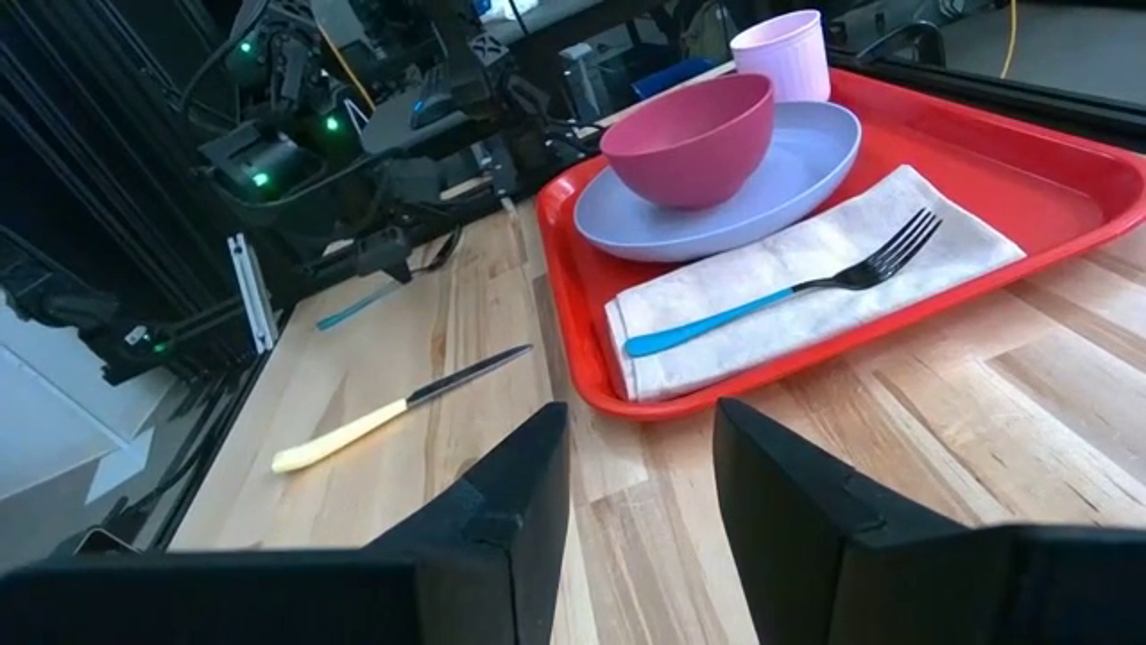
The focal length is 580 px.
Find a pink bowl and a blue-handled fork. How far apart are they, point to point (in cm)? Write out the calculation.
Pink bowl: pixel (686, 146), depth ≈ 42.5 cm
Blue-handled fork: pixel (869, 271), depth ≈ 35.8 cm
Offset across the image ≈ 14.1 cm
Depth offset = 42.5 - 35.8 = 6.7 cm
Distance = √(offset across the image² + depth offset²) = √(14.1² + 6.7²) = 15.6 cm
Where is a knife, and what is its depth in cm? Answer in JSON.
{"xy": [296, 457], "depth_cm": 43.9}
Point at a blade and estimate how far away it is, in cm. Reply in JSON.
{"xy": [498, 359], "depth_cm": 46.2}
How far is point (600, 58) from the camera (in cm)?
341.2
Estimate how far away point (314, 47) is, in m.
0.497
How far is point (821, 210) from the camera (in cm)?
44.3
